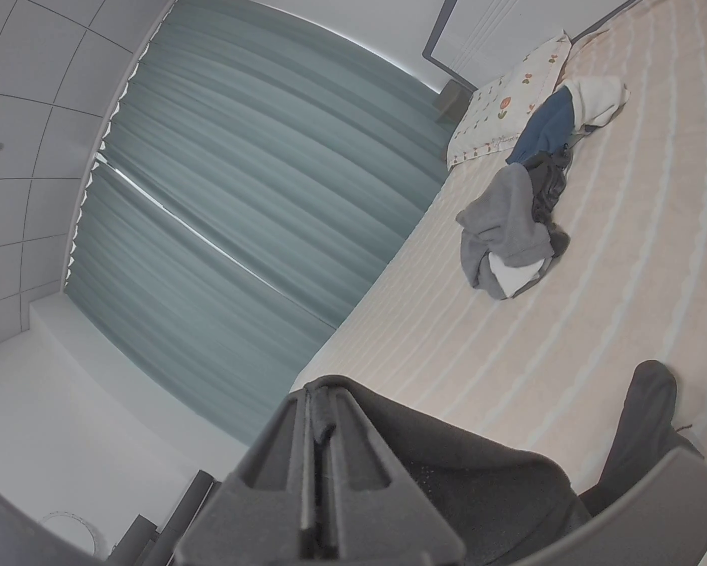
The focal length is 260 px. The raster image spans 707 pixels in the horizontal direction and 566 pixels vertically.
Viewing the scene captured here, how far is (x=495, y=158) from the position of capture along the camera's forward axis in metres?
0.799

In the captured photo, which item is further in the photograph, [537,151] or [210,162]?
[210,162]

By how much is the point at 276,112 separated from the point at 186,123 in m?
0.692

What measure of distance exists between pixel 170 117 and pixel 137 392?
2.439 meters

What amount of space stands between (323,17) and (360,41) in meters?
0.279

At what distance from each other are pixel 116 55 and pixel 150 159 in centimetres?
94.6

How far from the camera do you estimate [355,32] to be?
1159 millimetres

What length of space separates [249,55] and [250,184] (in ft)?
3.056

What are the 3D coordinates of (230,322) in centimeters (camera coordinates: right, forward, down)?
(-92.6, 184.9, 32.3)

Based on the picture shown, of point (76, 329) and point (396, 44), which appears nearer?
point (396, 44)

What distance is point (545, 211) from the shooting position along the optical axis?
16.88 inches

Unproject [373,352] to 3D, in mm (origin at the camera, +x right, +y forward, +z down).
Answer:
(67, 855, 228)

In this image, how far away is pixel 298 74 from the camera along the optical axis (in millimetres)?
1340

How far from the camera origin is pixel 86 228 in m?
1.618

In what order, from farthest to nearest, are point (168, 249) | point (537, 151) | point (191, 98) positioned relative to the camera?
point (168, 249)
point (191, 98)
point (537, 151)

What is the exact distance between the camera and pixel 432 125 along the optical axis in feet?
4.772

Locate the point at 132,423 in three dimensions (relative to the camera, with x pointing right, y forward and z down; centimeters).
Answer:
(-190.4, 168.4, 133.8)

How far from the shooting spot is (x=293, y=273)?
1.728 meters

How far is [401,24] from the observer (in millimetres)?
921

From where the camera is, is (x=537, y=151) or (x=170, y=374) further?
(x=170, y=374)

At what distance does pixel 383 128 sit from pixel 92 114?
2300mm

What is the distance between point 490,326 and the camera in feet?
1.487

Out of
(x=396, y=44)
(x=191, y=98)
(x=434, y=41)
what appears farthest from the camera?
(x=191, y=98)
